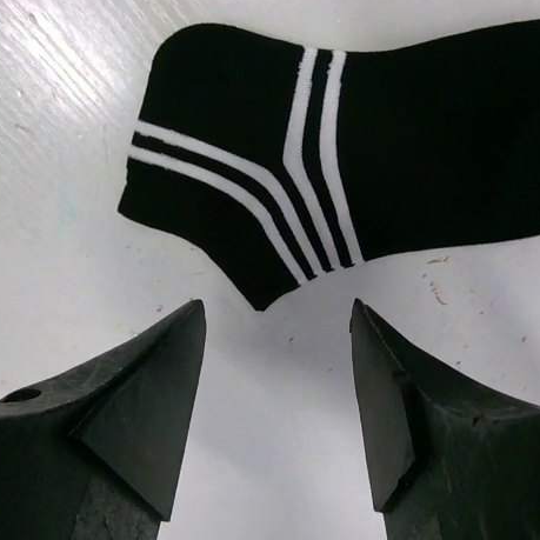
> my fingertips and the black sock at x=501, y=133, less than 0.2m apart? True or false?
True
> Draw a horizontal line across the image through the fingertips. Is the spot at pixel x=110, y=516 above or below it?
Below
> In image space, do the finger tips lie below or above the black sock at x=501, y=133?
Below
